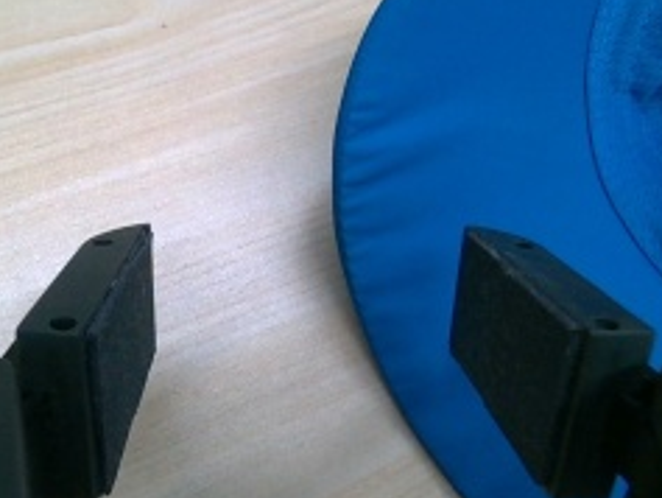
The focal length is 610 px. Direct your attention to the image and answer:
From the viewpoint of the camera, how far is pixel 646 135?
15.5 cm

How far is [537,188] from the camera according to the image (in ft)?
0.463

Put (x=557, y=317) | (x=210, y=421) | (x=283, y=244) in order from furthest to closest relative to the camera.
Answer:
(x=283, y=244) > (x=210, y=421) > (x=557, y=317)

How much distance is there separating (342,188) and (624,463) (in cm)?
6.9

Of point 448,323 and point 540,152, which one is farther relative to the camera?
point 540,152

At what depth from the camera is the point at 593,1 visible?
0.504 feet

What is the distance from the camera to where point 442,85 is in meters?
0.136

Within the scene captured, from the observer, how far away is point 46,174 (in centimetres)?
13.0

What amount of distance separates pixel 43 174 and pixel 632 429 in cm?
12.0

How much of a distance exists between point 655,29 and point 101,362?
15.1 cm

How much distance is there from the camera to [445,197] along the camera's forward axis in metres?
0.132

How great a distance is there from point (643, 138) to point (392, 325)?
0.083 m

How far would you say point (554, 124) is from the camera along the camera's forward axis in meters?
0.146

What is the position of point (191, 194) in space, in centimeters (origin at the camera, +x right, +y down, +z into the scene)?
(-3.2, -1.2, 13.6)

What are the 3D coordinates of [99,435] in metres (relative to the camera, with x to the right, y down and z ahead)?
(-0.028, 0.022, 0.070)

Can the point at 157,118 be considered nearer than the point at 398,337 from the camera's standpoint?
No

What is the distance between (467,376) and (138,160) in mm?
86

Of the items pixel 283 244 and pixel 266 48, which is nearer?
pixel 283 244

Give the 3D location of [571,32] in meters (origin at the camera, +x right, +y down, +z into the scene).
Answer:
(0.056, -0.051, 0.152)

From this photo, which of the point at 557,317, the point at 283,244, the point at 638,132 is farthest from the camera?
the point at 638,132

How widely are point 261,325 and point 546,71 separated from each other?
8.8 centimetres

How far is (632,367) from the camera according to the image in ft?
0.251

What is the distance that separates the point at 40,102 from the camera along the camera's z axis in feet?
0.457
